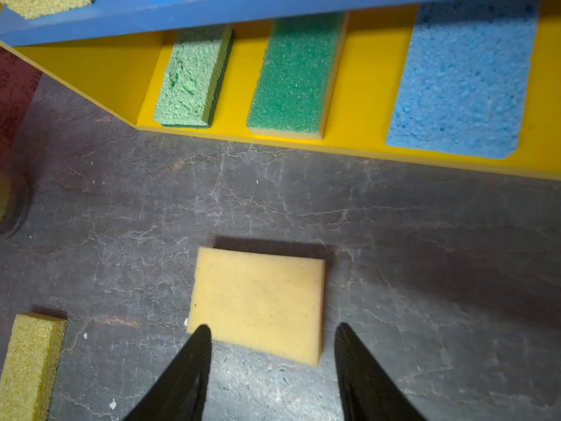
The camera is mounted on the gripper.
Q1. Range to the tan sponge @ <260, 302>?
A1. 19 cm.

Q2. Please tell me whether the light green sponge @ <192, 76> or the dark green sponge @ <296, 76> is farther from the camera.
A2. The light green sponge.

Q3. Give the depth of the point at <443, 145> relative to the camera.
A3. 17 cm.

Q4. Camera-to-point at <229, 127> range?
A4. 24 cm.

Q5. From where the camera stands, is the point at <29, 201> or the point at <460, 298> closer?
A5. The point at <460, 298>.

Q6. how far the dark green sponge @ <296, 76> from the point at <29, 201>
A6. 44 cm.

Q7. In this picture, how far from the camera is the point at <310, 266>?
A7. 18 cm.

